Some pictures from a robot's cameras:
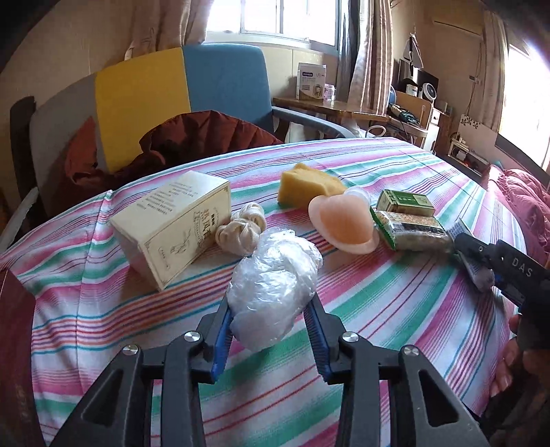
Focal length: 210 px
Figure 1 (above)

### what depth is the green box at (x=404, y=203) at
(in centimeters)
20.3 cm

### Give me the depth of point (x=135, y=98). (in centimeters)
53.3 cm

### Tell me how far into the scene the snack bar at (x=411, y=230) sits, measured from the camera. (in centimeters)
17.3 cm

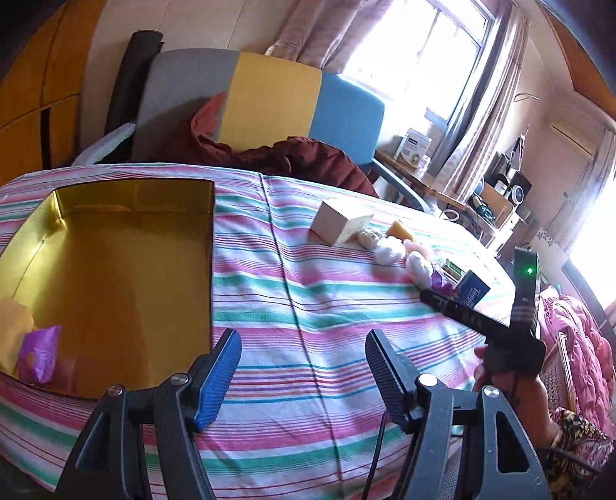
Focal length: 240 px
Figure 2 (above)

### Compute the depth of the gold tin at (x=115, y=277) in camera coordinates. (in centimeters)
19.2 cm

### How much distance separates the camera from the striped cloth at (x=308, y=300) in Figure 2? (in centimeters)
25.9 cm

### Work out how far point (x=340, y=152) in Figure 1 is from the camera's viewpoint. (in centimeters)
38.4 cm

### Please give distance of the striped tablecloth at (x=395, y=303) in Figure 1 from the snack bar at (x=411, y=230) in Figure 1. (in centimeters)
7.8 cm

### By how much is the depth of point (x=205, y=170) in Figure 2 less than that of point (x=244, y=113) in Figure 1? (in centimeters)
37.2 cm

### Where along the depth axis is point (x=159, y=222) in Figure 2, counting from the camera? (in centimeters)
26.9 cm

